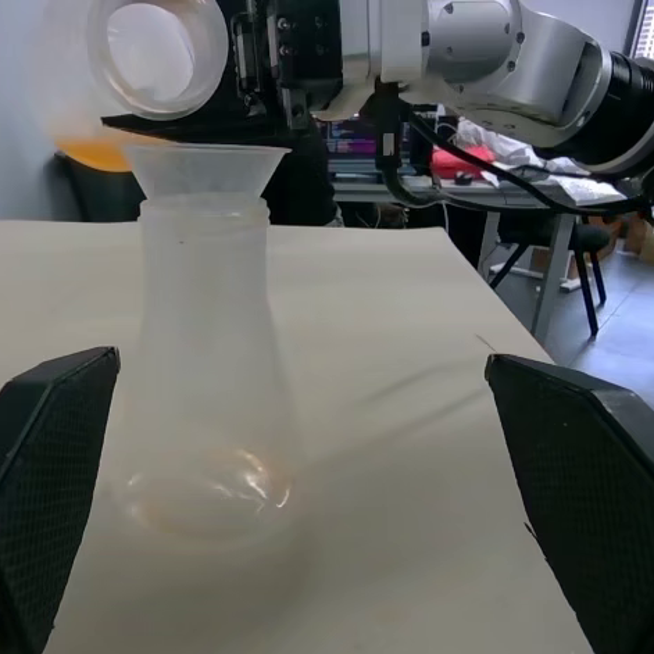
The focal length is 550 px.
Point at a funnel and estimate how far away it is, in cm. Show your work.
Position in the image: (171, 170)
Opposite edges: (133, 171), (274, 171)
Apparent span = 274 - 133 = 141 px
Actual span: about 4.8 cm
Distance from the camera = focal length * actual span / apparent span = 550 * 4.8 / 141 = 18.7 cm
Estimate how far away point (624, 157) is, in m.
0.295
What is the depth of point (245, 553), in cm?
21.6
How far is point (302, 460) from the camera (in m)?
0.272
